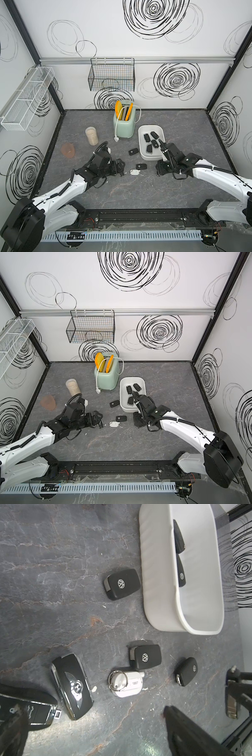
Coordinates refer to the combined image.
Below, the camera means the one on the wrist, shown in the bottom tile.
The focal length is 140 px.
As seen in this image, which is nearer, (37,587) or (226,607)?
(37,587)

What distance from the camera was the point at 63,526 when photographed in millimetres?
167

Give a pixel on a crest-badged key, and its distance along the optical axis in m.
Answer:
[3,702], 0.097 m

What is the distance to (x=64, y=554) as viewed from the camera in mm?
164

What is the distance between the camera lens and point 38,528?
0.144 meters

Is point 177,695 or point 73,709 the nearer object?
point 73,709

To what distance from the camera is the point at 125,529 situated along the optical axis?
245 mm

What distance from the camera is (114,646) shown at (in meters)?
0.206

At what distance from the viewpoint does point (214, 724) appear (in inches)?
16.11

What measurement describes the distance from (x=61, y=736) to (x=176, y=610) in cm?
19.5

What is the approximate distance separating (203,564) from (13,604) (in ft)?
1.157

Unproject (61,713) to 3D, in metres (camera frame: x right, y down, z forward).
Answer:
(-0.071, 0.086, 0.145)

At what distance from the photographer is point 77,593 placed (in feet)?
0.567

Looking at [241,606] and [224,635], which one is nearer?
[224,635]

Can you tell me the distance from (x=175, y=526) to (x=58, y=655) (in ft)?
1.089

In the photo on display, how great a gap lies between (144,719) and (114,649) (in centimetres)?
12.0

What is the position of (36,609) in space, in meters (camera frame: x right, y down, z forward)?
(-0.095, -0.021, 0.136)

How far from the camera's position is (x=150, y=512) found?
239 millimetres
